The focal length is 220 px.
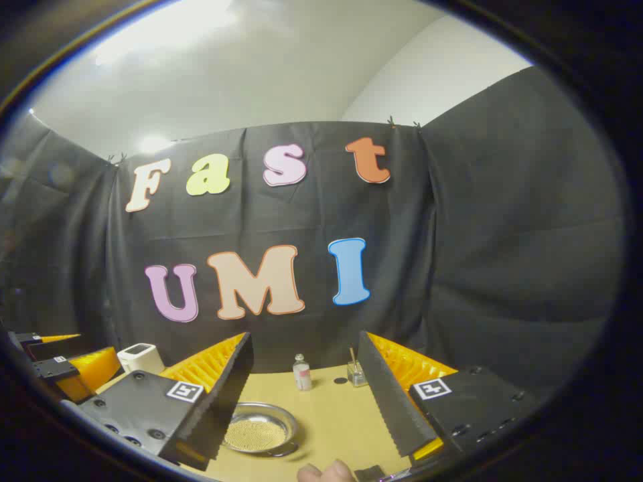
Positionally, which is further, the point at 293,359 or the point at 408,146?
the point at 408,146

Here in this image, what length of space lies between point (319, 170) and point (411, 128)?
75.5 cm

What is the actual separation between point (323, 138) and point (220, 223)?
2.415 ft

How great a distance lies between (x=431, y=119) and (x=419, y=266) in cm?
106.4

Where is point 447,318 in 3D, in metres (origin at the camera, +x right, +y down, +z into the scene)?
(0.586, 0.395, 0.803)

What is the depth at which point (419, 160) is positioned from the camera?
1.083 meters

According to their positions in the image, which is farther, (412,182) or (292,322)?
(412,182)

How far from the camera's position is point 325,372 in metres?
0.790

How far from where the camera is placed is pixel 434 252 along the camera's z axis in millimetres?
980

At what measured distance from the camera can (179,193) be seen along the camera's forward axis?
0.853 m

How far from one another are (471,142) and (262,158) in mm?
1026

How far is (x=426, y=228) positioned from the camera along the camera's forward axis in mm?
1005

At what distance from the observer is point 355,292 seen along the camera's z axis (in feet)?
2.970

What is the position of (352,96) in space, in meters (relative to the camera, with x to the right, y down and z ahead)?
(0.431, -2.053, 2.098)

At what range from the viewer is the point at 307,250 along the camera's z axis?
906 millimetres

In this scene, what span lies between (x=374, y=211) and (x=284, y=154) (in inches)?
21.38

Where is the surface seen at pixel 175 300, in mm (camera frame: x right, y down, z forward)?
(-622, 292, 738)

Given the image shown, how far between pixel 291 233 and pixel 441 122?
3.603 ft

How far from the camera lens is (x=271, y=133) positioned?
100.8 centimetres

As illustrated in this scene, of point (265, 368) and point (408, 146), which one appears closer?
point (265, 368)

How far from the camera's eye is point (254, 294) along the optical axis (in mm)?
830
